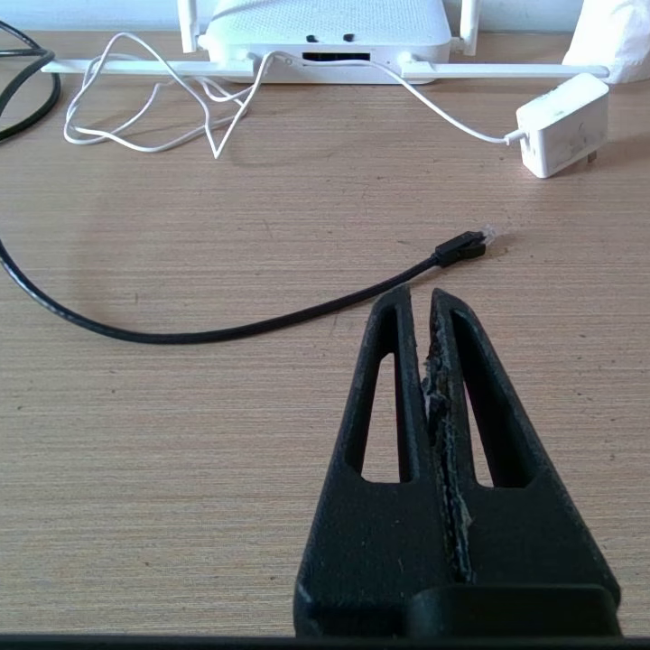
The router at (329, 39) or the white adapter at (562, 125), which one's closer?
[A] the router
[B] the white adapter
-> [B]
